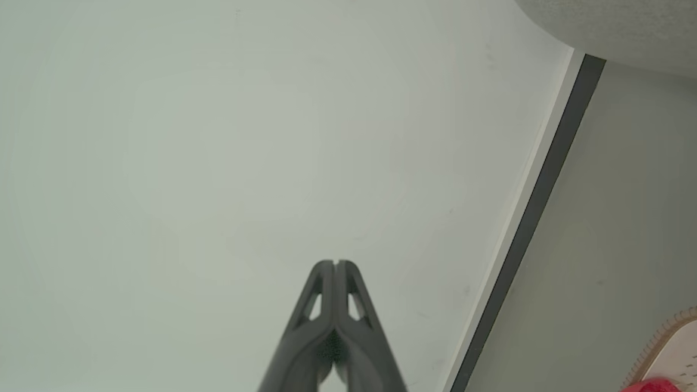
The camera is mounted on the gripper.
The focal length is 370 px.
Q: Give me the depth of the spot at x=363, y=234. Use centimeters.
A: 76.6 cm or so.
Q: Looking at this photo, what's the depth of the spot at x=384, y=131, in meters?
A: The spot at x=384, y=131 sits about 0.683 m away.
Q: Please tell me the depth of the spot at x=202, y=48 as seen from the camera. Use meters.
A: Depth: 0.599 m.
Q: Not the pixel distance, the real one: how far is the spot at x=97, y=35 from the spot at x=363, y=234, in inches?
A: It's about 21.8 in.
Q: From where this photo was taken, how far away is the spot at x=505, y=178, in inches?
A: About 29.4 in.
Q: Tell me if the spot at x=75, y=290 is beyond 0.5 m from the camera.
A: yes
